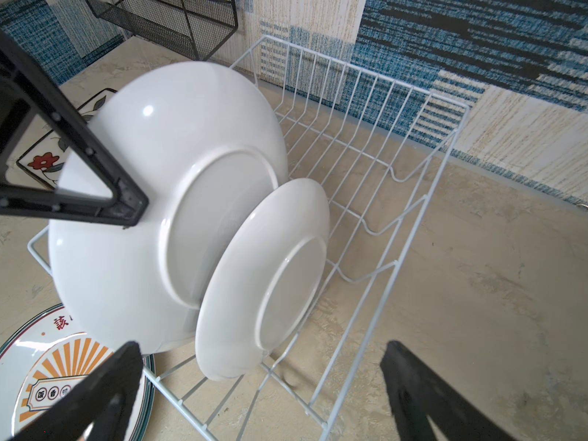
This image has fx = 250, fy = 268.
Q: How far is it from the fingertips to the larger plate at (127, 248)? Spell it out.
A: three inches
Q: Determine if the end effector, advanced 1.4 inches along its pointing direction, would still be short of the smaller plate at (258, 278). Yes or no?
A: yes
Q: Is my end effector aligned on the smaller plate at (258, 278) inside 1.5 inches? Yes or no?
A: yes
